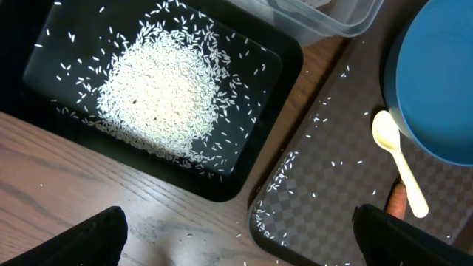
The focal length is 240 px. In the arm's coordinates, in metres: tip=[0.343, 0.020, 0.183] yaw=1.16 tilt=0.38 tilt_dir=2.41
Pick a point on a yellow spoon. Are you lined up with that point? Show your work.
Yellow spoon: pixel (386, 137)
Where the gripper would land: (216, 146)
Error right in the image ≈ 0.207 m
Error up in the image ≈ 0.013 m
Image right, in the arm's axes = (cos(yaw), sin(yaw)) = (cos(1.16), sin(1.16)) = (0.399, 0.917)
Image up, in the arm's axes = (-sin(yaw), cos(yaw)) = (-0.917, 0.399)
Move = error right × image right + error up × image up = 0.207 × (0.399, 0.917) + 0.013 × (-0.917, 0.399) = (0.071, 0.195) m
Target = tip + move = (0.343, 0.020) + (0.071, 0.195) = (0.414, 0.215) m
Length of the move = √(0.071² + 0.195²) = 0.208 m
Lined up (within 0.02 m)? 0.208 ≥ 0.02, so no
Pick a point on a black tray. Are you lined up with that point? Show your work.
Black tray: pixel (26, 15)
Where the gripper would land: (216, 146)
Error right in the image ≈ -0.185 m
Error up in the image ≈ 0.132 m
Image right, in the arm's axes = (cos(yaw), sin(yaw)) = (cos(1.16), sin(1.16)) = (0.399, 0.917)
Image up, in the arm's axes = (-sin(yaw), cos(yaw)) = (-0.917, 0.399)
Move = error right × image right + error up × image up = -0.185 × (0.399, 0.917) + 0.132 × (-0.917, 0.399) = (-0.195, -0.117) m
Target = tip + move = (0.343, 0.020) + (-0.195, -0.117) = (0.148, -0.097) m
Length of the move = √((-0.195)² + (-0.117)²) = 0.227 m
Lined up (within 0.02 m)? 0.227 ≥ 0.02, so no
